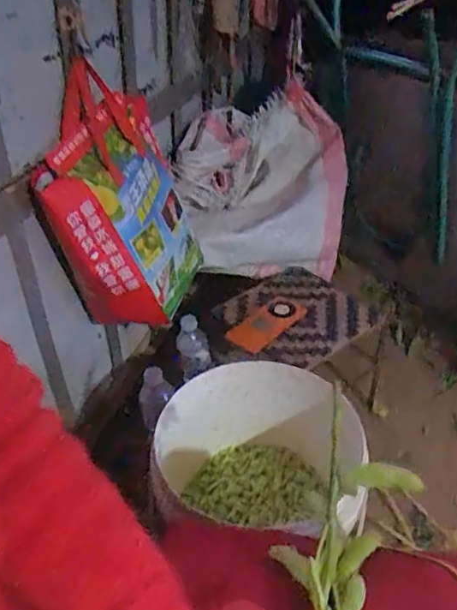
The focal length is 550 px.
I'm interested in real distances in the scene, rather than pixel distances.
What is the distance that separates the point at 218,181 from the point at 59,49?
445mm

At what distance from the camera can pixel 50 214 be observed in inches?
28.83

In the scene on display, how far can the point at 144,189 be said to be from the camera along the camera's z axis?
32.60 inches

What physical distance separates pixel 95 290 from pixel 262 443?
0.354 m

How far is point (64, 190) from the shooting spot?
0.734 metres

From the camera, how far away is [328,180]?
1150 millimetres

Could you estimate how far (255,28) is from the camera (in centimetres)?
114.8

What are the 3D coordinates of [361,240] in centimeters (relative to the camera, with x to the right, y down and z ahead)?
(30.8, -15.0, 127.5)

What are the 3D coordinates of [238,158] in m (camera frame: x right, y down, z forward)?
(0.020, -0.293, 1.104)

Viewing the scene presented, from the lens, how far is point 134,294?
0.846m

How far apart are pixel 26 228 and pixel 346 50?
66.5 cm

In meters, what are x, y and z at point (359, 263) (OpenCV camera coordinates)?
(0.311, -0.098, 1.304)

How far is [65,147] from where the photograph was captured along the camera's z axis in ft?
2.450

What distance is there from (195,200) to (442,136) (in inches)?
17.92

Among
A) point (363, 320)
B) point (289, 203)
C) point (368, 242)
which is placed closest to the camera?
point (363, 320)

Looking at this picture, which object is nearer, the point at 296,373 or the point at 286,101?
the point at 296,373

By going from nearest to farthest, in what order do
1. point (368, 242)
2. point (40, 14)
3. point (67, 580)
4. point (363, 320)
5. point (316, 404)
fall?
point (67, 580) < point (40, 14) < point (316, 404) < point (363, 320) < point (368, 242)

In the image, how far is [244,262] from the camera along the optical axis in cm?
105.1

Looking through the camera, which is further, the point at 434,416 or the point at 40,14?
the point at 434,416

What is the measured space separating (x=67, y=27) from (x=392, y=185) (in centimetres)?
68.7

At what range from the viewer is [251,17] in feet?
3.508

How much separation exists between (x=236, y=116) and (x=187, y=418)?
648 millimetres

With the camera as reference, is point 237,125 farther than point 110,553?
Yes
